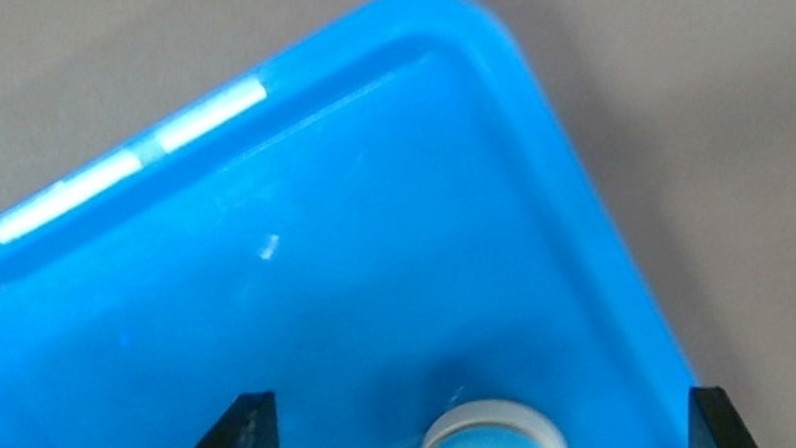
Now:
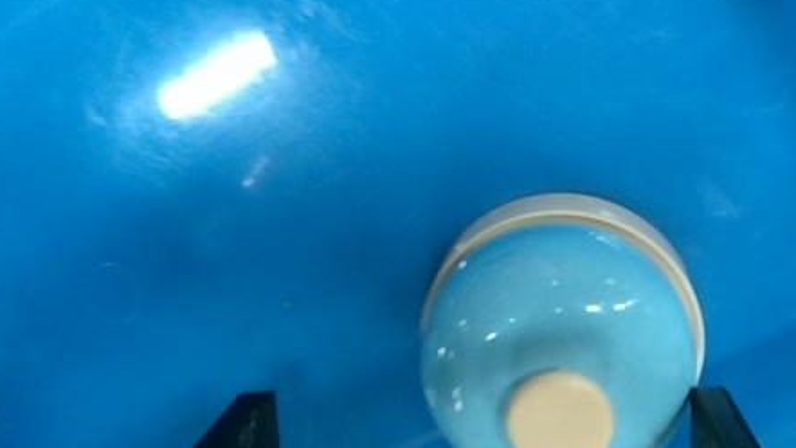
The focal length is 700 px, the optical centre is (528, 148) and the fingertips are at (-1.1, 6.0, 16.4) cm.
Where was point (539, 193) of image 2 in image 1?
[481, 398]
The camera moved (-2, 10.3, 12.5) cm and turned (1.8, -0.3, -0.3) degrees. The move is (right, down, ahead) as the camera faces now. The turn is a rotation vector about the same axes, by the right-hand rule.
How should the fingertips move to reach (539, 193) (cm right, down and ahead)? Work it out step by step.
Same point in image 1: (481, 398)
Lens distortion: small
Without the rotation = (481, 398) rotated by (-1.8, 0.3, 0.3) degrees = (483, 423)
Disparity in y = 423 - 193 = 230 px
Pixels from centre = 423 - 148 = 275 px
Depth = (focal length × move down - pixels from centre × move ahead) / disparity = (700 × 10.3 - 275 × 12.5) / 230 = (7210 - 3437.5) / 230 = 3772.5 / 230 = 16.4 cm
Right of the camera = (x - centre x) × depth / focal length = (539 - 528) × 16.4 / 700 = 0.3 cm
Down from the camera = (y - centre y) × depth / focal length = (193 - 148) × 16.4 / 700 = 1.1 cm
Offset = (right, down, depth) - fingertips = (0.3, 1.1, 16.4) - (-1.1, 6.0, 16.4) = (1.4, -4.9, 0.0) cm
Between the fingers? no
